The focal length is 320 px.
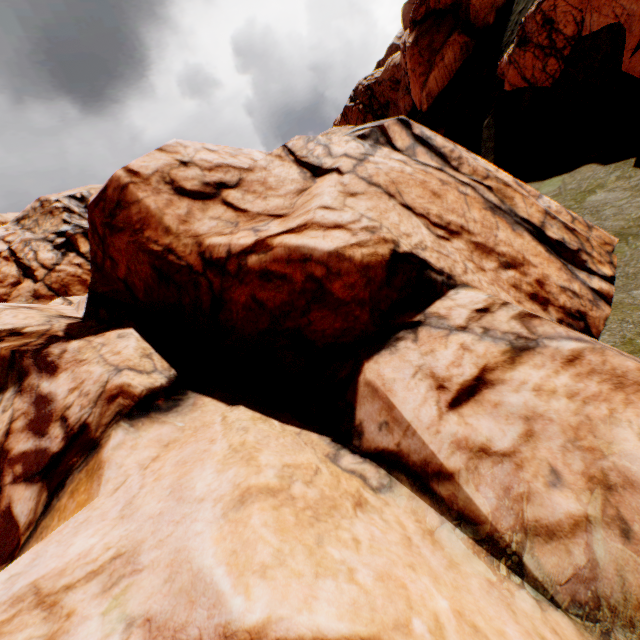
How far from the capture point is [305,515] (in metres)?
3.03

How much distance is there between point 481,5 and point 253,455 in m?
38.4

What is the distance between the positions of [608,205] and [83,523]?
53.0 feet

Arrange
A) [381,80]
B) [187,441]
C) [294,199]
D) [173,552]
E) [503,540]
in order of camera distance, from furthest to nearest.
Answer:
[381,80]
[294,199]
[187,441]
[503,540]
[173,552]

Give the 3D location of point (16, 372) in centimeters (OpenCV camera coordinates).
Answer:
(-488, 84, 515)

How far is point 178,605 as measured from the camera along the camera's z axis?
7.16 ft

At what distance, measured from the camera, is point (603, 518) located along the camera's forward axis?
288cm

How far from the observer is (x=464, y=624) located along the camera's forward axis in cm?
237

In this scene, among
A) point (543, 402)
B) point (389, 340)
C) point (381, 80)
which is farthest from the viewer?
point (381, 80)

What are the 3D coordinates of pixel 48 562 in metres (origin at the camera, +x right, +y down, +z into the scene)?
(-2.32, 2.07, 2.73)

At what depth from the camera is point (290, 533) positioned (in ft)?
9.00

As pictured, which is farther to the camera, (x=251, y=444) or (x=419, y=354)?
(x=419, y=354)

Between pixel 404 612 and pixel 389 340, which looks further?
pixel 389 340

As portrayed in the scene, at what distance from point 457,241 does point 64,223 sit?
48428 millimetres

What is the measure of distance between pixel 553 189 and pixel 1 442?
1968 cm

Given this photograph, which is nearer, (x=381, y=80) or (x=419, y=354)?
(x=419, y=354)

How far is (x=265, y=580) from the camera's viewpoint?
7.36 ft

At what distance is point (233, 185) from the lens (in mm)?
6969

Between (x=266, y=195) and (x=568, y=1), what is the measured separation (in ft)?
70.3

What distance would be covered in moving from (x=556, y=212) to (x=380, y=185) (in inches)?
263

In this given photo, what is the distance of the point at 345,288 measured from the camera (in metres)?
5.16

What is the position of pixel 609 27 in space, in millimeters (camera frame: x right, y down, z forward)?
(13655, -13797, 15094)

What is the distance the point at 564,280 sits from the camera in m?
7.77
